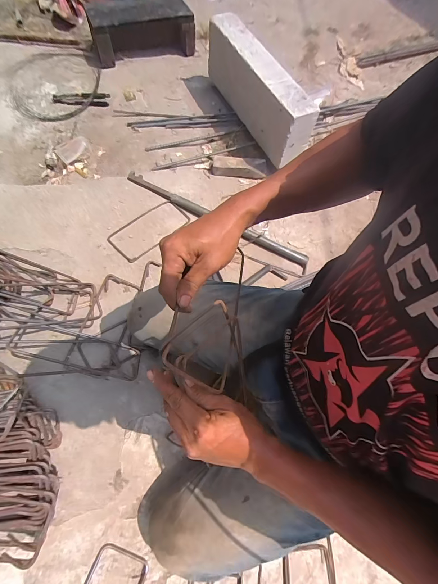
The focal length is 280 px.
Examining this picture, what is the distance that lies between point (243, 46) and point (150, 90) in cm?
41.7

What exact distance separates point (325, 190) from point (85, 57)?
1426 mm

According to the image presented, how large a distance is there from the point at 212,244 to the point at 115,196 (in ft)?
2.15

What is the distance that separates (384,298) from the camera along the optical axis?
8.39 inches

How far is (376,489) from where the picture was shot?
30.1 centimetres

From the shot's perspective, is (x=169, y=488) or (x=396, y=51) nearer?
(x=169, y=488)

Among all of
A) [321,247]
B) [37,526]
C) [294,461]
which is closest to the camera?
[294,461]

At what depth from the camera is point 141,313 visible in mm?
563

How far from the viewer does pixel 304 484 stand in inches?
12.21

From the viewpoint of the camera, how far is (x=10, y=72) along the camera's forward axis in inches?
45.89

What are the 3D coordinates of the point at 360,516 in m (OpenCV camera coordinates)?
(0.148, 0.234, 0.292)

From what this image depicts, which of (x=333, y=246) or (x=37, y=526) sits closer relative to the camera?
(x=37, y=526)

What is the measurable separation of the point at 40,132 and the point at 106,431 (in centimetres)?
108.4

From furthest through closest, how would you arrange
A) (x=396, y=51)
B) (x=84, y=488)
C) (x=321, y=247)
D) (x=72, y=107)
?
(x=396, y=51) > (x=72, y=107) > (x=321, y=247) > (x=84, y=488)

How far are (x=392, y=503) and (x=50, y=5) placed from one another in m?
2.13

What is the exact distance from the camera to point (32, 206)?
2.551 ft

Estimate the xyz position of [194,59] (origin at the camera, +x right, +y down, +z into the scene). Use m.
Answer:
(-0.109, -1.033, 1.272)

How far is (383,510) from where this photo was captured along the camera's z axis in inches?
11.34

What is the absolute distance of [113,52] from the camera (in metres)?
1.22

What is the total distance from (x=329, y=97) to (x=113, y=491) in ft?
5.00

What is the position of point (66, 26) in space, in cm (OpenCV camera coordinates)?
(-73.4, -127.7, 138.0)

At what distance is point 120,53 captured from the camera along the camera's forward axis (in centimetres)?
125.0
